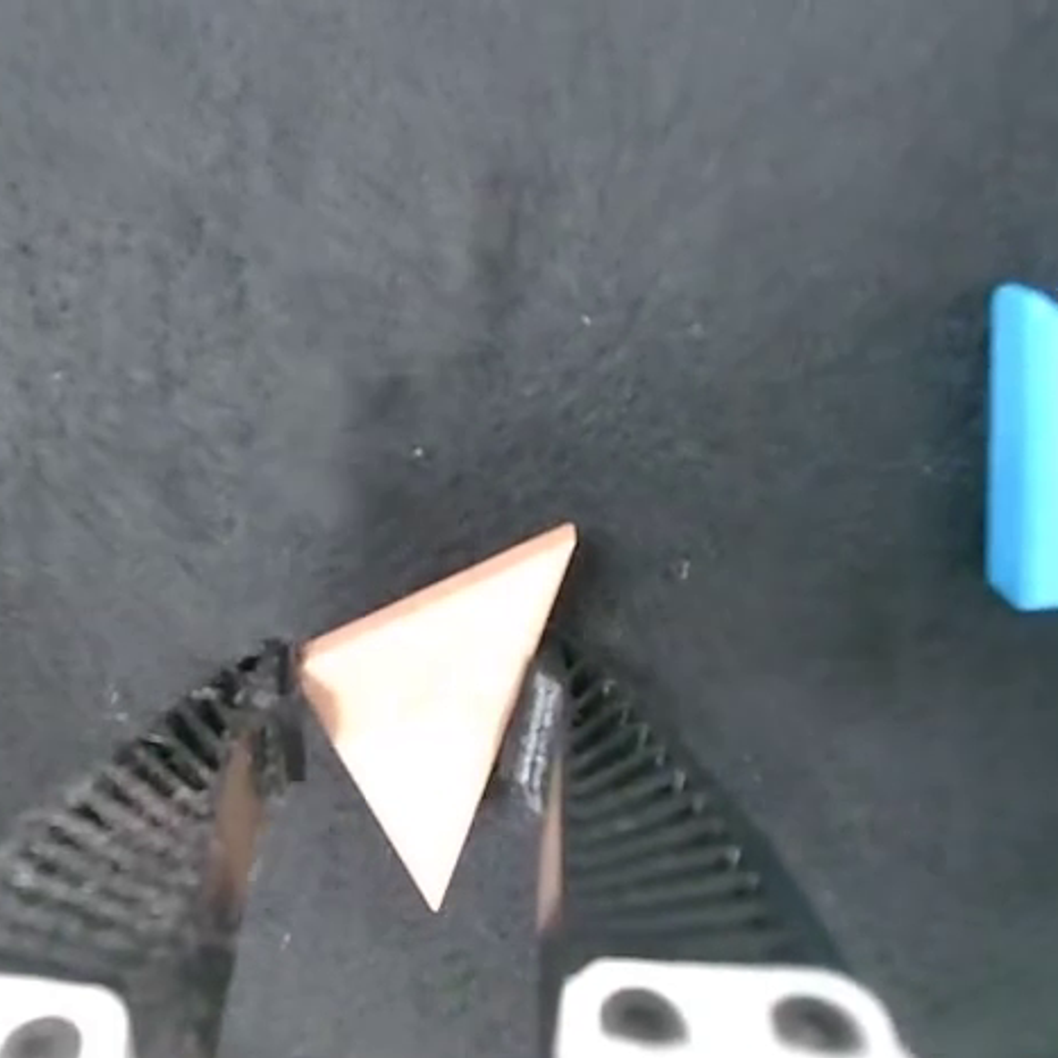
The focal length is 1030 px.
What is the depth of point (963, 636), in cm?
12.5
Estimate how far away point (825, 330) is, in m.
0.115
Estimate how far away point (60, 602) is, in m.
0.136
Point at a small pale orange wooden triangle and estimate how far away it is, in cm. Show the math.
Pixel: (439, 684)
Edges: (308, 644), (508, 719)
Span in the image = sqrt((508 - 308)^2 + (719 - 644)^2) = 214 px
True span ≈ 2.6 cm
Distance = focal length * true span / span in the image = 1030 * 2.6 / 214 = 12.5 cm
